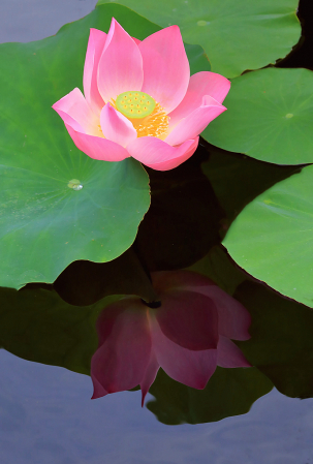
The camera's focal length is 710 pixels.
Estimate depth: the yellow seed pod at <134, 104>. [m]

I'd say 0.754m.

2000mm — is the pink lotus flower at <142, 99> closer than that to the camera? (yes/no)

Yes.

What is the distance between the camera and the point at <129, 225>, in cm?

70.0cm, roughly.

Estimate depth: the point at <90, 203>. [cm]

Approximately 72.7cm.

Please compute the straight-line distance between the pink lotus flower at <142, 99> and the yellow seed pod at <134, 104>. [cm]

They're about 1.3cm apart.

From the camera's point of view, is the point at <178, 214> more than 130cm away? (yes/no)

No.

